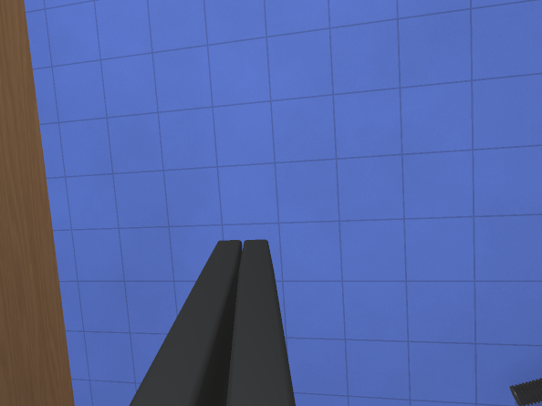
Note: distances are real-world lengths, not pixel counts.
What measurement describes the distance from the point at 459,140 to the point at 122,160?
14.9 centimetres

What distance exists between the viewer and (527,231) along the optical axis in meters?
0.141

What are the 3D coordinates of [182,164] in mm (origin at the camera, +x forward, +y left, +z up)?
(169, 40, 18)

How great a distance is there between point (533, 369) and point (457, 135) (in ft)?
0.326

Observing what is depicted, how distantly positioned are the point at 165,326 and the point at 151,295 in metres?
0.017

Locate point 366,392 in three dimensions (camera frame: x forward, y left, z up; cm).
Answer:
(16.2, -4.2, -8.4)

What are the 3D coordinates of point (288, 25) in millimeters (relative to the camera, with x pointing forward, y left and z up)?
(151, -7, 74)

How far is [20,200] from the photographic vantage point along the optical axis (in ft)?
4.115

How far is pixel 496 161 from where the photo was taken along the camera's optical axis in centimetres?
14.0

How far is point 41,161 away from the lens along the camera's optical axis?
1.219 m

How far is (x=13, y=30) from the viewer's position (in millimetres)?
1187

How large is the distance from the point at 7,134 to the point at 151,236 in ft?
4.468

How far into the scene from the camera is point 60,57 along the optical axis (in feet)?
0.578

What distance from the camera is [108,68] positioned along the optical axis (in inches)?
6.75

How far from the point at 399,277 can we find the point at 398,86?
79 mm

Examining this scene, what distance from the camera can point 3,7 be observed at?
1.186 meters

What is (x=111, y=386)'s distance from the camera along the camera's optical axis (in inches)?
7.52

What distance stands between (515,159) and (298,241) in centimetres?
9.2
